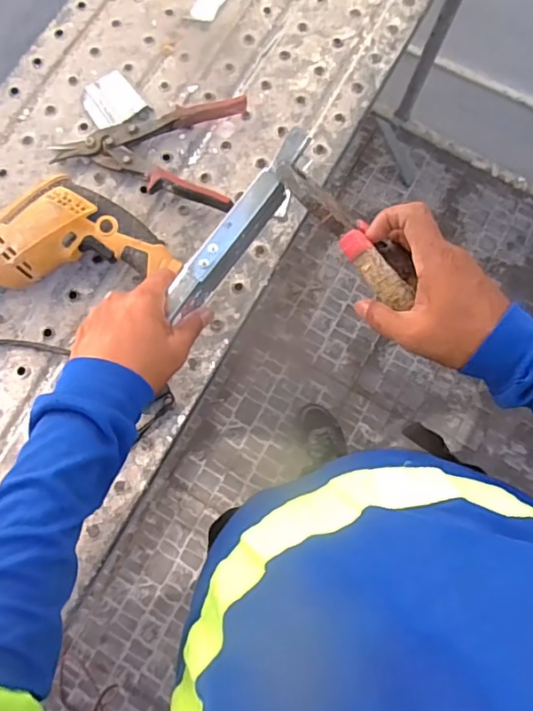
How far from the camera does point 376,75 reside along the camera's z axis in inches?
26.37

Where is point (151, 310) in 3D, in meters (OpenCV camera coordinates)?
(-0.088, -0.034, 0.396)

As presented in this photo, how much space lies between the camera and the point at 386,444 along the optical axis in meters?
1.515

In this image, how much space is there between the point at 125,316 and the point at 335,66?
1.587ft

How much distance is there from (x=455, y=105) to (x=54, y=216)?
1.313 m

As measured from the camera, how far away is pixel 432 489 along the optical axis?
32.4 centimetres

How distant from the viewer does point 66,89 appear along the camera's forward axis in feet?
2.121

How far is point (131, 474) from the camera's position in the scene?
21.79 inches

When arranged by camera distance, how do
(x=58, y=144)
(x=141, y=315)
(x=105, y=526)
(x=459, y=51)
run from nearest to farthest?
(x=141, y=315) → (x=105, y=526) → (x=58, y=144) → (x=459, y=51)

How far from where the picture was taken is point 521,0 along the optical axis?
1.201m

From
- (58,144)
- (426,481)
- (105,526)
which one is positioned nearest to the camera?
(426,481)

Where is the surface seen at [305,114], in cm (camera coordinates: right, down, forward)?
(4.8, -29.8, 65.1)

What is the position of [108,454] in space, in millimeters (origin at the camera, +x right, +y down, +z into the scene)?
(-107, 67, 354)

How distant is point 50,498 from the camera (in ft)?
1.072

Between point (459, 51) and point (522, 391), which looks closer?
point (522, 391)

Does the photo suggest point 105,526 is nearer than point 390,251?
No

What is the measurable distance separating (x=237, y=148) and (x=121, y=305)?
1.089ft

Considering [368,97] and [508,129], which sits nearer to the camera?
[368,97]

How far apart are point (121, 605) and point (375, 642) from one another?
1318 mm

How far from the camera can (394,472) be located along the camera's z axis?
351 mm

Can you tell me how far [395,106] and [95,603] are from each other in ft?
5.266

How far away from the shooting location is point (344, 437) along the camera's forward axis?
4.874ft

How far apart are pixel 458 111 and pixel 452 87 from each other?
0.069m
